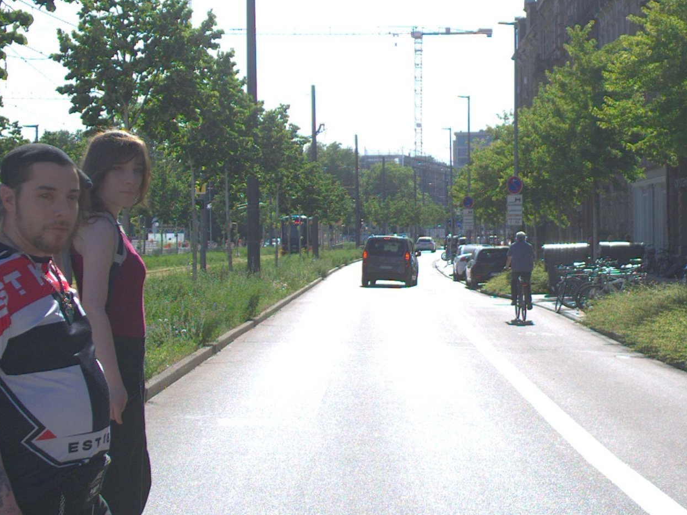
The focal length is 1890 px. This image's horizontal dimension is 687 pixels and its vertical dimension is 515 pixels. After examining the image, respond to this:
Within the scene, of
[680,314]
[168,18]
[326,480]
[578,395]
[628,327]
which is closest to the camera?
[326,480]

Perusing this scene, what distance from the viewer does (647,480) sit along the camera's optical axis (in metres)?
12.6

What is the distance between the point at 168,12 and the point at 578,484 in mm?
15111

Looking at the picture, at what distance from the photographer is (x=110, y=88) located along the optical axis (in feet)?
88.0

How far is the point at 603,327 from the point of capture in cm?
3521

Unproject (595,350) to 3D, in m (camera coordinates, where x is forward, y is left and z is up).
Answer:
(28.60, -3.84, -1.40)

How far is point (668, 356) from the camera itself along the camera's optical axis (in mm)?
27459

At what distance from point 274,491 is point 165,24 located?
49.4 ft

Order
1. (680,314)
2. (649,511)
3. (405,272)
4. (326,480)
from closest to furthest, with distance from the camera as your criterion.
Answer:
(649,511) → (326,480) → (680,314) → (405,272)

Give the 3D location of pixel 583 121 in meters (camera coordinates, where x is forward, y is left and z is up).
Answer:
(55.62, -7.10, 3.98)

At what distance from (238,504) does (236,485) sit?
999 millimetres

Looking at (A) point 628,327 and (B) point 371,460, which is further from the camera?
(A) point 628,327

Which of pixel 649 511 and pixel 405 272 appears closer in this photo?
pixel 649 511

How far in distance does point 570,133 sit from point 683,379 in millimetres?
34515

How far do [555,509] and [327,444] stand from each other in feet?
12.2

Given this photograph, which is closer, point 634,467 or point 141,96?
point 634,467

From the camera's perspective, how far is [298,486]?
469 inches

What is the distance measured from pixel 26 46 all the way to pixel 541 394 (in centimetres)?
657

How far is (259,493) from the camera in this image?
1164 cm

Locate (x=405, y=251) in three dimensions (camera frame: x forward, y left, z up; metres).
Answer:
(67.18, -2.24, 0.21)

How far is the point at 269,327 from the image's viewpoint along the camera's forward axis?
107 ft

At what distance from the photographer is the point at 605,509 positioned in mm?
11118

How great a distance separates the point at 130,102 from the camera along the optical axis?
86.0ft
